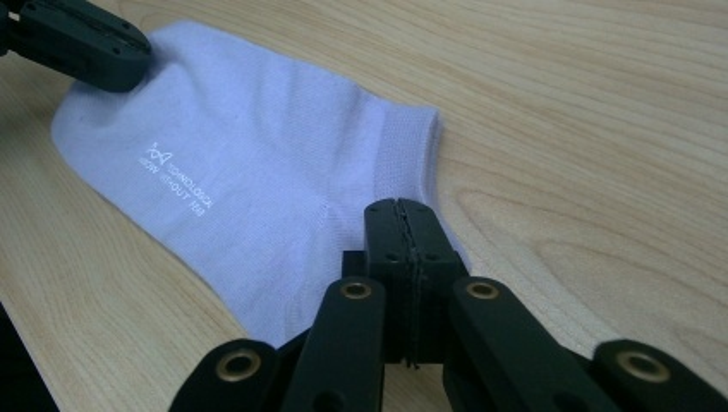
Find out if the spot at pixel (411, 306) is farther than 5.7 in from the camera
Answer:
Nope
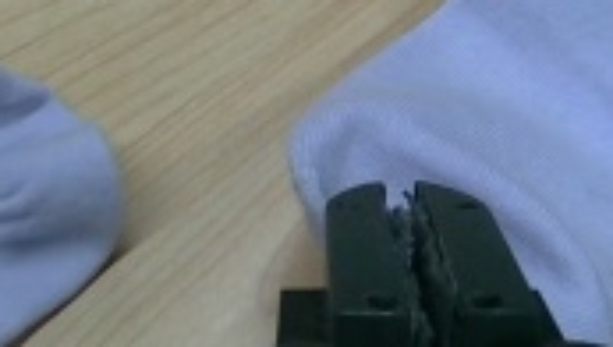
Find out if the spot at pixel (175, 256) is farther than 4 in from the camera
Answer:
Yep
